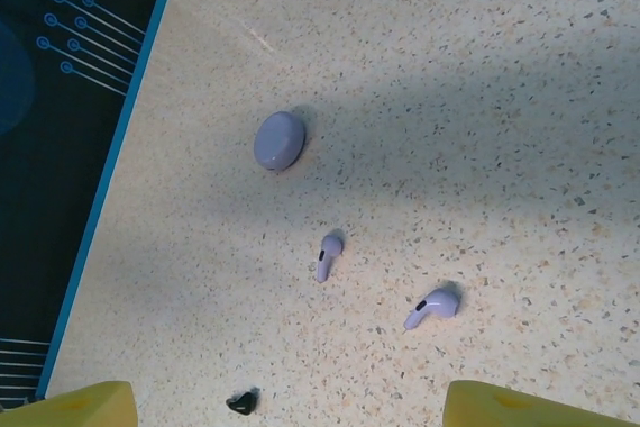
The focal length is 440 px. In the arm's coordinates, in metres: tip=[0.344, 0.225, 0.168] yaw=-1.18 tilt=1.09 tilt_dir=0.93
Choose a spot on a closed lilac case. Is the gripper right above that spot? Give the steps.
Closed lilac case: at (281, 141)
Where the gripper would land: (535, 413)
Gap right in the image ≈ -0.135 m
Gap up in the image ≈ 0.204 m
Image right, in the arm's axes = (cos(yaw), sin(yaw)) = (cos(-1.18), sin(-1.18)) = (0.381, -0.925)
Image up, in the arm's axes = (-sin(yaw), cos(yaw)) = (0.925, 0.381)
Move = gap right × image right + gap up × image up = -0.135 × (0.381, -0.925) + 0.204 × (0.925, 0.381) = (0.137, 0.203) m
New position = tip + move = (0.344, 0.225) + (0.137, 0.203) = (0.481, 0.428) m
Distance to move = √(0.137² + 0.203²) = 0.245 m
Lined up (within 0.02 m)? 0.245 ≥ 0.02, so no
